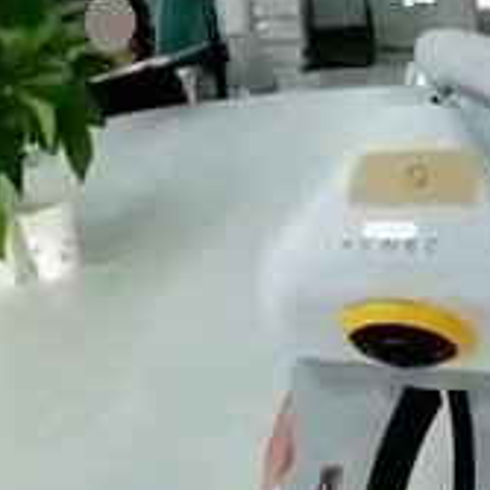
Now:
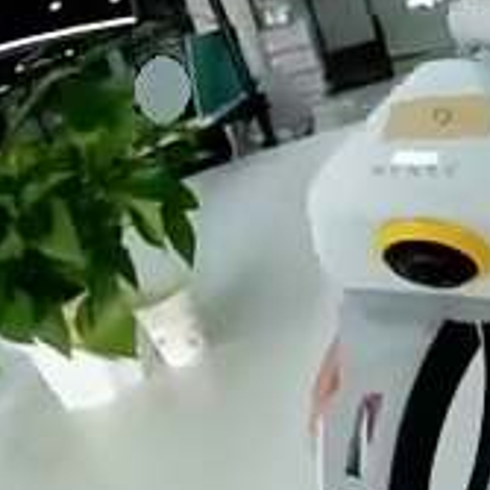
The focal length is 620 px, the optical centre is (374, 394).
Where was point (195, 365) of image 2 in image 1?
[65, 280]
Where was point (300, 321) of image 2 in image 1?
[176, 255]
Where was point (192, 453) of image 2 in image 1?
[28, 361]
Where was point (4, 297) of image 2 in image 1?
out of view
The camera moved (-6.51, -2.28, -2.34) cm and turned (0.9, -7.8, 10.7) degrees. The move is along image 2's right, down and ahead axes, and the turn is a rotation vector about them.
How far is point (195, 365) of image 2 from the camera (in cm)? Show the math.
Match in image 1: (65, 280)
Lens distortion: too large to triangulate
Estimated depth ≈ 65.5 cm
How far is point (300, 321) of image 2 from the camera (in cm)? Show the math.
Match in image 1: (176, 255)
Lens distortion: too large to triangulate
Estimated depth ≈ 66.9 cm
